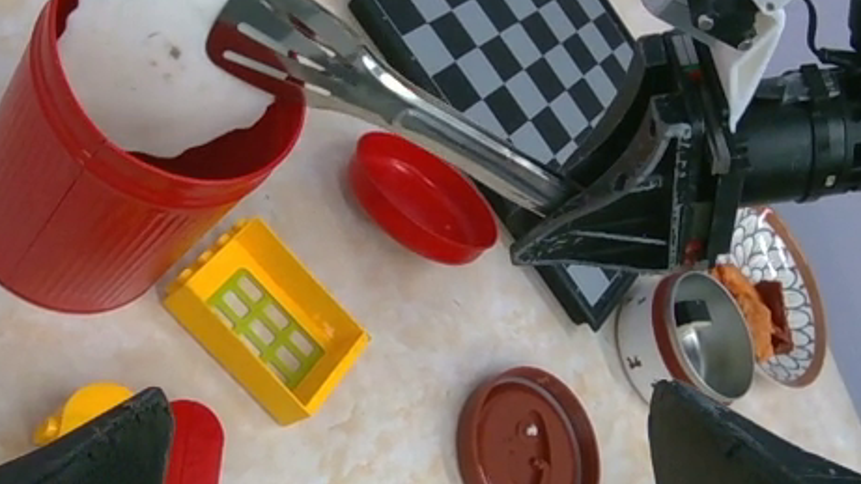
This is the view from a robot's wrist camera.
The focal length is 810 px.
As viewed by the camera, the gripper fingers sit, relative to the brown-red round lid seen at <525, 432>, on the left.
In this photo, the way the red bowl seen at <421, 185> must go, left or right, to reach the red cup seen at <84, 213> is left.
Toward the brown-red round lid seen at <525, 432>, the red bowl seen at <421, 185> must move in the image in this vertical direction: down.
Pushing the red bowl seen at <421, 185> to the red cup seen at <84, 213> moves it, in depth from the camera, closer
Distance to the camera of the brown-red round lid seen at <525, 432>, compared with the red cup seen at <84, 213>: farther.
